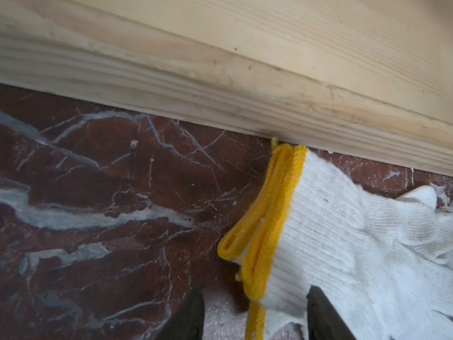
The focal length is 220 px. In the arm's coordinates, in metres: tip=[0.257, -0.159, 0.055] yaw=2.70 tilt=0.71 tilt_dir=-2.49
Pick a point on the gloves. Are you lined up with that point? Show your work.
Gloves: pixel (332, 237)
Spot straight below the gripper: (255, 298)
Gap right in the picture ~ 0.044 m
Gap up in the picture ~ 0.022 m
Picture right, in the arm's axes = (cos(yaw), sin(yaw)) = (cos(2.70), sin(2.70)) = (-0.904, 0.427)
Picture up, in the arm's axes = (-sin(yaw), cos(yaw)) = (-0.427, -0.904)
Move = gap right * picture right + gap up * picture up = 0.044 * (-0.904, 0.427) + 0.022 * (-0.427, -0.904) = (-0.049, -0.001) m
New position = tip + move = (0.257, -0.159) + (-0.049, -0.001) = (0.208, -0.160) m
Length of the move = sqrt((-0.049)**2 + (-0.001)**2) = 0.049 m
Lined up (within 0.02 m)? 0.049 >= 0.02, so no
